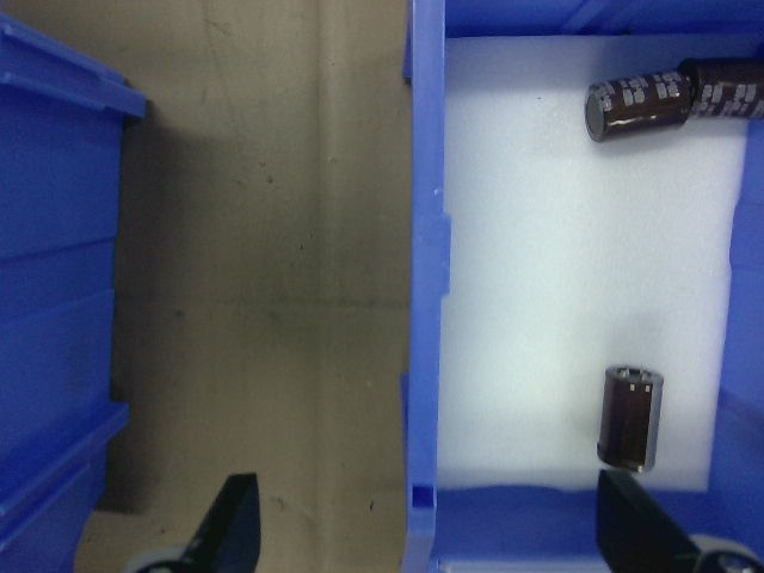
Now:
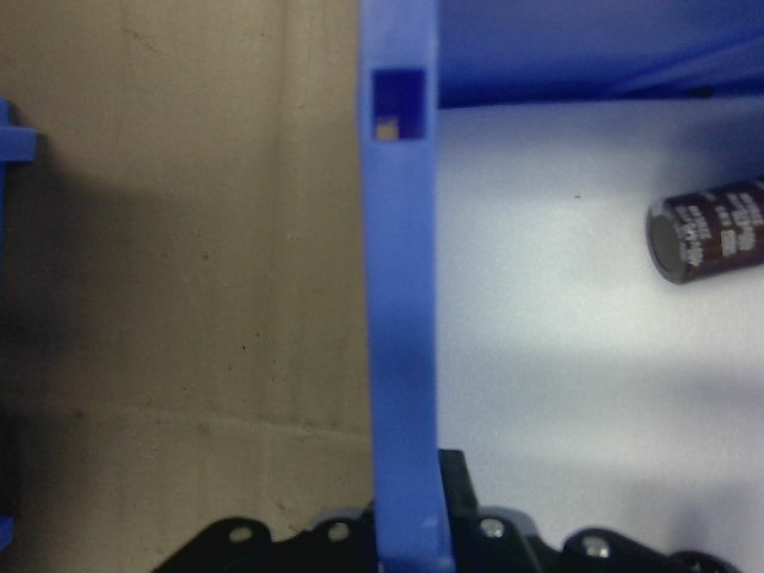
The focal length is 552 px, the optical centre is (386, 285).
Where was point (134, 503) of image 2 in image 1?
[222, 382]
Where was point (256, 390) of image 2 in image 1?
[312, 281]
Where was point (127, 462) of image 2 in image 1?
[216, 349]
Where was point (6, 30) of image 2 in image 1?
[121, 28]
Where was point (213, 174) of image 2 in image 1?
[272, 119]
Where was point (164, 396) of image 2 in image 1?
[243, 292]
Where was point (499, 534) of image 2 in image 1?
on the gripper
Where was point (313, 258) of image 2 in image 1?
[348, 174]
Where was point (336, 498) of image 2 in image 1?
[378, 362]
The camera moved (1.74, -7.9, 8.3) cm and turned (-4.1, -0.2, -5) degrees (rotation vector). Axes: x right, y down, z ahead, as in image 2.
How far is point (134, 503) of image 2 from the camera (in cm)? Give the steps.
Match in image 1: (222, 382)
Lens distortion: small
With the camera's turn undone = (222, 382) rotated by (4.1, 0.2, 5) degrees = (220, 327)
Disparity in y = 327 − 503 = -176 px
Pixels from centre = 327 − 285 = 42 px
Depth = (focal length × move down − pixels from centre × move ahead) ÷ disparity = (552 × (-7.9) − 42 × 8.3) ÷ (-176) = (-4360.8 − 348.6) ÷ (-176) = -4709.4 ÷ (-176) = 26.8 cm
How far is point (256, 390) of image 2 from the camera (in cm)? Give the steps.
Match in image 1: (312, 281)
Lens distortion: small
With the camera's turn undone = (312, 281) rotated by (4.1, 0.2, 5) degrees = (316, 235)
Disparity in y = 235 − 390 = -155 px
Pixels from centre = 235 − 285 = -50 px
Depth = (focal length × move down − pixels from centre × move ahead) ÷ disparity = (552 × (-7.9) − (-50) × 8.3) ÷ (-155) = (-4360.8 − (-415)) ÷ (-155) = -3945.8 ÷ (-155) = 25.5 cm
